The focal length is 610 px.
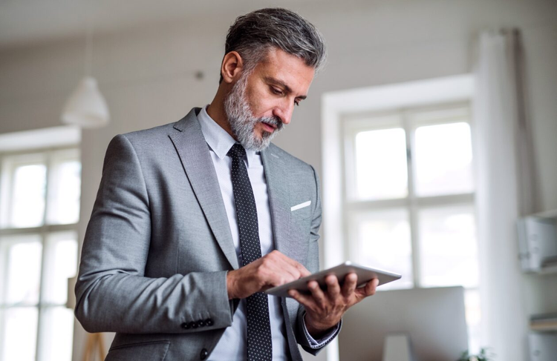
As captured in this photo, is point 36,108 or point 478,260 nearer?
point 478,260

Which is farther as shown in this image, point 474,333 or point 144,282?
point 474,333

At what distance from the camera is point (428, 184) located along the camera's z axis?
5.36 metres

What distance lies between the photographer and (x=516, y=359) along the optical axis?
13.5 ft

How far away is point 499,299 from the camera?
426 cm

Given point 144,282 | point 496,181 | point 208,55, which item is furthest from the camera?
point 208,55

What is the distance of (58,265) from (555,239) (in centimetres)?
478

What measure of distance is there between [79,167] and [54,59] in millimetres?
1178

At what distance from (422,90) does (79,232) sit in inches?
128

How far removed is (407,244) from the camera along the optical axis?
528 cm

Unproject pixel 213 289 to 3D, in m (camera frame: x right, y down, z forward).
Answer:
(-0.14, 0.24, 1.31)

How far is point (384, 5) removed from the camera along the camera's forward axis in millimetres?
5000

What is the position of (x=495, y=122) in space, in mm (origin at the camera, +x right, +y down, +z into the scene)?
(1628, -434, 4551)

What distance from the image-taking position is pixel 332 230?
5133mm

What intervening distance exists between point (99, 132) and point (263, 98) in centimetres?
421

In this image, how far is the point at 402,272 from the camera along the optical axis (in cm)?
523

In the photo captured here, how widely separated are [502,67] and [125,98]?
3.29 meters

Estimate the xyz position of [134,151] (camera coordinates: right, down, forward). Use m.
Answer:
(-0.36, -0.07, 1.50)

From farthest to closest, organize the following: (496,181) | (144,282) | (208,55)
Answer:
(208,55) → (496,181) → (144,282)

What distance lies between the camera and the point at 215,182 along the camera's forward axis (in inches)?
61.1

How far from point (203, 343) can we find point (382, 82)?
12.7 feet

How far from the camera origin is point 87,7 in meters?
5.33

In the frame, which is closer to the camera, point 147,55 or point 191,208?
point 191,208
